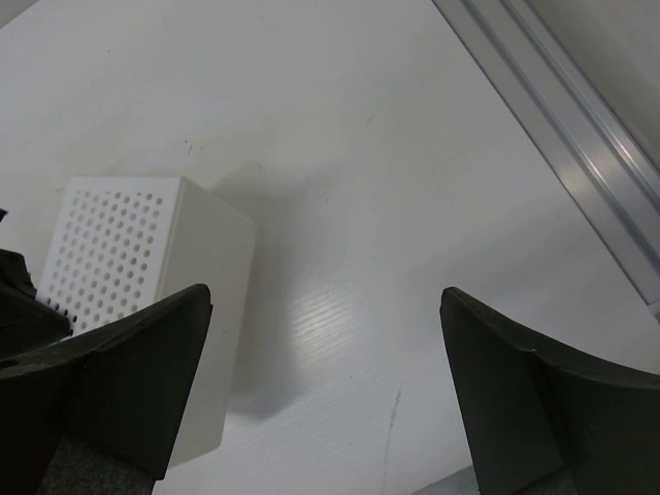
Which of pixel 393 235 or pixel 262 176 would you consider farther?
pixel 262 176

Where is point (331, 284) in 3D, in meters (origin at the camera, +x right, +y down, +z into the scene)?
(-0.007, 0.038, 0.384)

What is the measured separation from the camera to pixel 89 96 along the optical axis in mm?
468

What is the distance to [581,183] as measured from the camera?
35.0cm

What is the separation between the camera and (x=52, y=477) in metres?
0.07

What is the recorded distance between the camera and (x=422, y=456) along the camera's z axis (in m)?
0.35

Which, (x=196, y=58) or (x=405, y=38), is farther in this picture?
(x=196, y=58)

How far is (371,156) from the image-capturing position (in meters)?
0.39

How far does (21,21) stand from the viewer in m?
0.50

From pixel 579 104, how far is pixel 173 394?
0.39 m

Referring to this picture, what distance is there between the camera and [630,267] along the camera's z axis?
1.099 feet

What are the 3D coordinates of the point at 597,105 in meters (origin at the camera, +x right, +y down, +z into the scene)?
(0.229, -0.123, 0.355)

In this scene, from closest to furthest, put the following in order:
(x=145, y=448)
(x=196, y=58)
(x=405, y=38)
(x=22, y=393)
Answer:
(x=22, y=393) → (x=145, y=448) → (x=405, y=38) → (x=196, y=58)

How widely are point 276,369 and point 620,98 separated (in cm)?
39.7

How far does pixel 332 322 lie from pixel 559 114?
27.9 cm

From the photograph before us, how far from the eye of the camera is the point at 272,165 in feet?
1.35

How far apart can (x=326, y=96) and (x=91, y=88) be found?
0.29 meters

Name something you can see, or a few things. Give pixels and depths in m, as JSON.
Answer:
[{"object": "aluminium rail", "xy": [557, 113], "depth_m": 0.360}]
